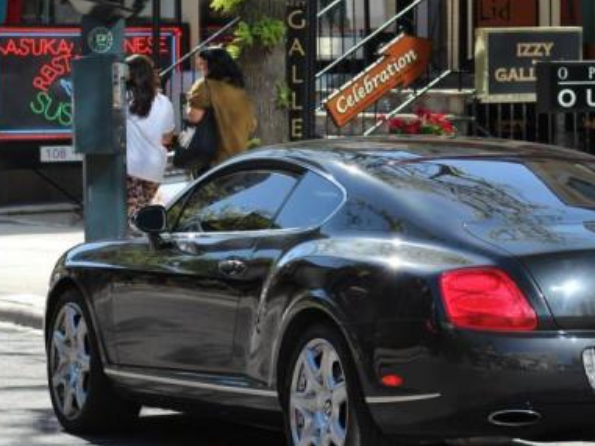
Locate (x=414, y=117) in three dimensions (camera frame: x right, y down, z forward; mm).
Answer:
(1183, -1065, 22309)

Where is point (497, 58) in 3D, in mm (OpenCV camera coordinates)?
(1915, -1579, 21126)

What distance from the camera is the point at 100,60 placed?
656 inches

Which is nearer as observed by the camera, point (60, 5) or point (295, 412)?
point (295, 412)

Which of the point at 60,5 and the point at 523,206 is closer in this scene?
the point at 523,206

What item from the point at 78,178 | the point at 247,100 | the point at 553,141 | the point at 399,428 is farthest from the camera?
the point at 78,178

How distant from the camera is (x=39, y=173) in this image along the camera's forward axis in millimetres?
23924

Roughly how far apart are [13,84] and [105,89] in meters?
7.11

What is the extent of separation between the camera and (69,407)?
35.9 feet

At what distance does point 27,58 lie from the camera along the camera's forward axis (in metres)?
23.7

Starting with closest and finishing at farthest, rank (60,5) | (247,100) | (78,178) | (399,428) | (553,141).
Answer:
(399,428) → (247,100) → (553,141) → (78,178) → (60,5)

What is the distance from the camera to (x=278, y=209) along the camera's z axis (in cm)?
971

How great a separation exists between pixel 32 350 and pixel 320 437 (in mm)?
6094

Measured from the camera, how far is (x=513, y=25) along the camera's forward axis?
23969 millimetres

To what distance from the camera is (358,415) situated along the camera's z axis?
28.5 feet

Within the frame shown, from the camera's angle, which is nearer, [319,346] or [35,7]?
[319,346]

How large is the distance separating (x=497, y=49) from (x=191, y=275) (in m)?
11.5

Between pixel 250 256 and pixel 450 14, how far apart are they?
50.4ft

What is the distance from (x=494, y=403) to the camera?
27.3ft

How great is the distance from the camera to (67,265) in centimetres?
1109

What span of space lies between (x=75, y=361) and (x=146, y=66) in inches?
275

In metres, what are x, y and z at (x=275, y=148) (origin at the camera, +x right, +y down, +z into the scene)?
(-0.10, -0.34, 10.24)

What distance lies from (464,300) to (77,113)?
28.7 ft
